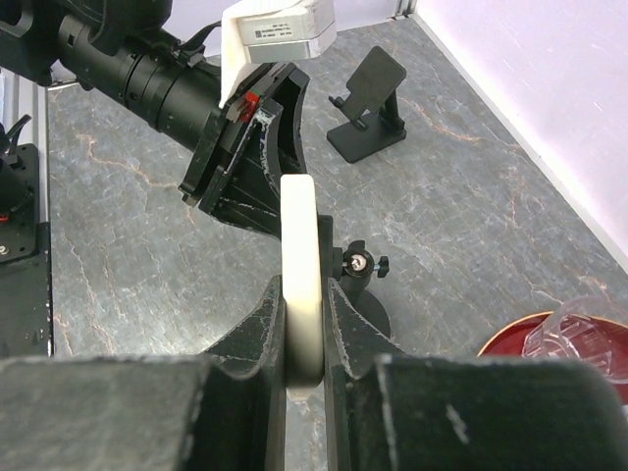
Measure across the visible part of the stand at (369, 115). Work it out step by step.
Real size: about 15.0 cm
Opposite edges: (338, 151), (406, 73)
Size in pixels = sqrt((406 - 338)^2 + (151 - 73)^2) = 103 px
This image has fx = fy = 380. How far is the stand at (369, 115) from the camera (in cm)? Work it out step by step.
Distance from the camera = focal length * real size / size in pixels = 380 * 15.0 / 103 = 55.3 cm
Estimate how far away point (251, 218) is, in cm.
29.1
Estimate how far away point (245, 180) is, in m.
0.27
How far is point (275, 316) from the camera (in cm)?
10.4
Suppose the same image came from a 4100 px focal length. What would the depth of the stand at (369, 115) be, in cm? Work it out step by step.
Distance from the camera = focal length * real size / size in pixels = 4100 * 15.0 / 103 = 597.1 cm
